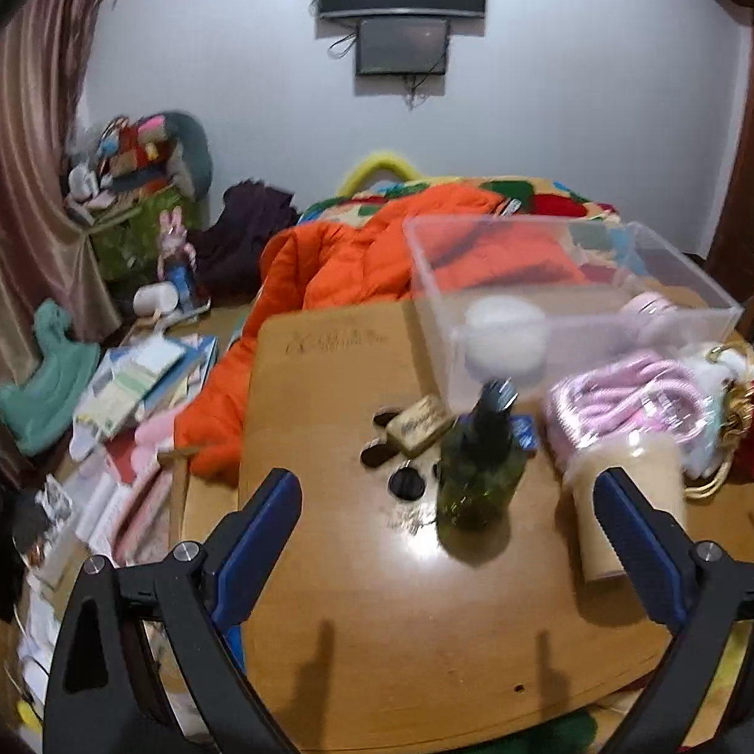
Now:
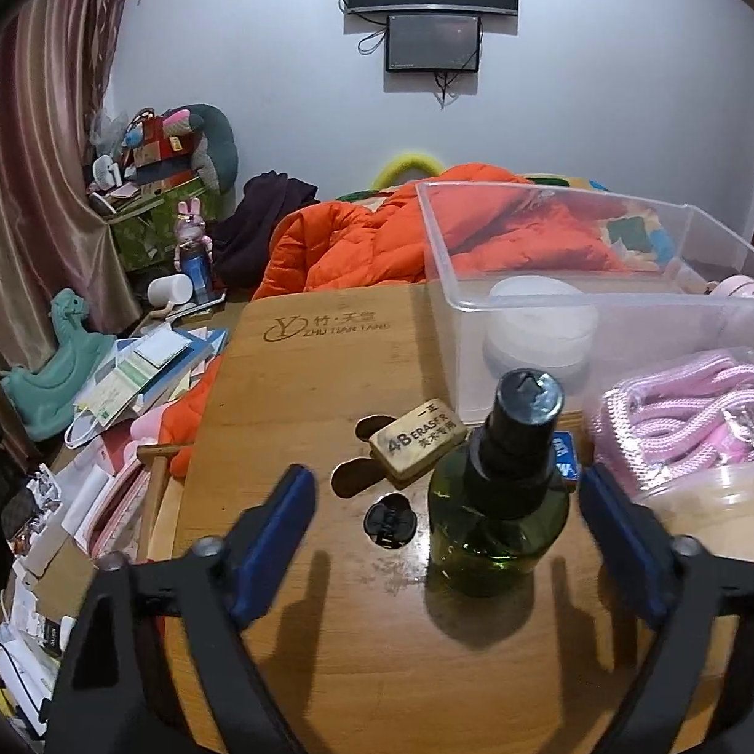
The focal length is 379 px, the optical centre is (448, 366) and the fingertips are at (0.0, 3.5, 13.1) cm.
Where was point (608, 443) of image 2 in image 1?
[556, 422]
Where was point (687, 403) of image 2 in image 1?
[616, 391]
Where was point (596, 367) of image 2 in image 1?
[550, 367]
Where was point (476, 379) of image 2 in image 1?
[460, 379]
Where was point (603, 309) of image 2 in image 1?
[552, 327]
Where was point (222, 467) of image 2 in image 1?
[267, 461]
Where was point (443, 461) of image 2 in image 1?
[443, 440]
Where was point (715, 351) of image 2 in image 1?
[642, 351]
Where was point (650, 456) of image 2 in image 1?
[586, 430]
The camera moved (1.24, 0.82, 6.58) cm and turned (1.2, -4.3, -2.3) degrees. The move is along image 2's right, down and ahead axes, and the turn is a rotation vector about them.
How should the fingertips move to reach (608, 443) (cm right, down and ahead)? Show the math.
In image 1: (556, 422)
Lens distortion: too large to triangulate
Estimated depth ≈ 14.5 cm
Right of the camera ≈ 6.7 cm
Down from the camera ≈ 3.2 cm
Offset = (right, down, depth) - fingertips = (6.7, 3.2, 14.5) - (0.0, 3.5, 13.1) = (6.7, -0.3, 1.4) cm
Between the fingers? no
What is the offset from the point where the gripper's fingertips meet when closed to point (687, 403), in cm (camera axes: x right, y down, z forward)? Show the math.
In image 1: (616, 391)
Lens distortion: too large to triangulate
Estimated depth ≈ 15.3 cm
Right of the camera ≈ 11.3 cm
Down from the camera ≈ 1.7 cm
Offset = (right, down, depth) - fingertips = (11.3, 1.7, 15.3) - (0.0, 3.5, 13.1) = (11.3, -1.8, 2.2) cm
Between the fingers? no
